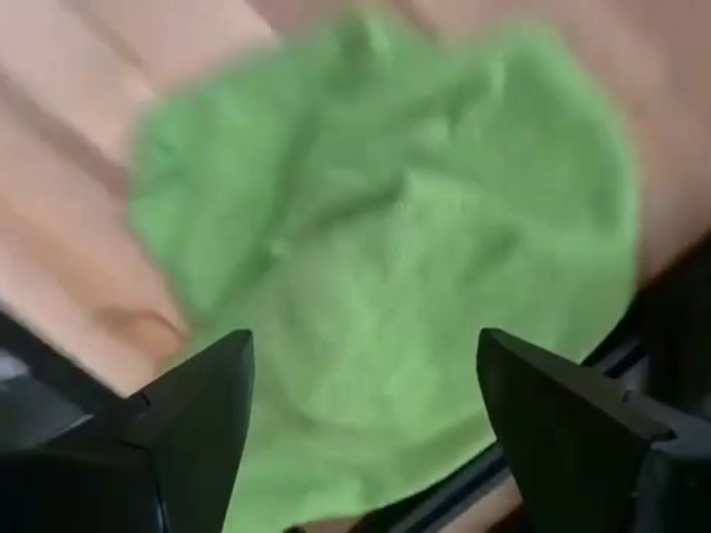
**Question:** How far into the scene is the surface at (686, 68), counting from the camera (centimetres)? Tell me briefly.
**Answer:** In camera coordinates, the surface at (686, 68) has a depth of 20.4 cm.

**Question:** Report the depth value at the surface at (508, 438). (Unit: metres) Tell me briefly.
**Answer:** In this image, the depth of the surface at (508, 438) is roughly 0.094 m.

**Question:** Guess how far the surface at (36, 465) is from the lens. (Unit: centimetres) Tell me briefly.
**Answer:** In this image, the depth of the surface at (36, 465) is roughly 3.6 cm.

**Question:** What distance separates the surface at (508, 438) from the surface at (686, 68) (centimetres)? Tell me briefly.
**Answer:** A string stretched from the surface at (508, 438) to the surface at (686, 68) would measure 19.1 cm.

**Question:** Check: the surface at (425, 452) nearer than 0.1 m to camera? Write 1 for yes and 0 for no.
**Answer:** 0

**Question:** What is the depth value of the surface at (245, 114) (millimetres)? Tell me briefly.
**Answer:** The surface at (245, 114) is at a depth of 208 mm.

